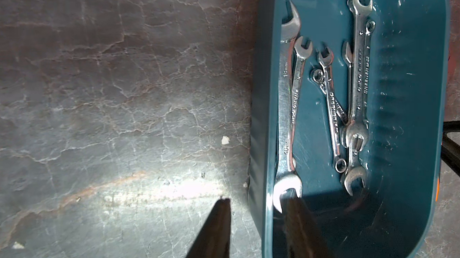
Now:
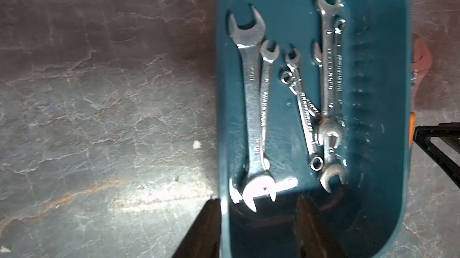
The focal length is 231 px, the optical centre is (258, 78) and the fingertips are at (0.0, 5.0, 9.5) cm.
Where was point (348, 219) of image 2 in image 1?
[366, 224]
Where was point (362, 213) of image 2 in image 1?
[382, 218]
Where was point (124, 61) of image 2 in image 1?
[158, 47]
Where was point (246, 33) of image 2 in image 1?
[283, 27]
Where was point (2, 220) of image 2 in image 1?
[18, 213]
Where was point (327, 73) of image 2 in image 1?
[357, 74]
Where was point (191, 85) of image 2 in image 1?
[223, 78]
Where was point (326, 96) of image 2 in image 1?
[354, 97]
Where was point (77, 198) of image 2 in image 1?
[99, 191]
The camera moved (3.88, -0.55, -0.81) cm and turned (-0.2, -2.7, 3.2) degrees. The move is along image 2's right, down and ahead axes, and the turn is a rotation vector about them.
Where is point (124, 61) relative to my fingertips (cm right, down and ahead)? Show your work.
Same point in image 1: (158, 47)
Lens distortion: small
Without the rotation = (158, 47) rotated by (0.2, 2.7, -3.2) degrees = (169, 52)
Shift in x = 169 − 124 = 45 px
Pixels from centre = 169 − 258 = -89 px
Depth = (focal length × move right − pixels from centre × move ahead) / shift = (231 × 3.88 − (-89) × (-0.81)) / 45 = (896.28 − 72.09) / 45 = 824.19 / 45 = 18.3 cm
Right of the camera = (x − centre x) × depth / focal length = (124 − 258) × 18.3 / 231 = -10.6 cm
Down from the camera = (y − centre y) × depth / focal length = (61 − 78) × 18.3 / 231 = -1.3 cm
Offset = (right, down, depth) − fingertips = (-10.6, -1.3, 18.3) − (0.0, 5.0, 9.5) = (-10.6, -6.3, 8.8) cm
Between the fingers? no
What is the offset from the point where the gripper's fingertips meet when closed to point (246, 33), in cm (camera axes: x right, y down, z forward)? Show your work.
Same point in image 1: (283, 27)
Lens distortion: small
Without the rotation = (283, 27) rotated by (0.2, 2.7, -3.2) degrees = (291, 24)
Shift in x = 291 − 246 = 45 px
Pixels from centre = 291 − 258 = 33 px
Depth = (focal length × move right − pixels from centre × move ahead) / shift = (231 × 3.88 − 33 × (-0.81)) / 45 = (896.28 − (-26.73)) / 45 = 923.01 / 45 = 20.5 cm
Right of the camera ≈ -1.1 cm
Down from the camera ≈ -3.8 cm
Offset = (right, down, depth) − fingertips = (-1.1, -3.8, 20.5) − (0.0, 5.0, 9.5) = (-1.1, -8.8, 11.0) cm
Between the fingers? no
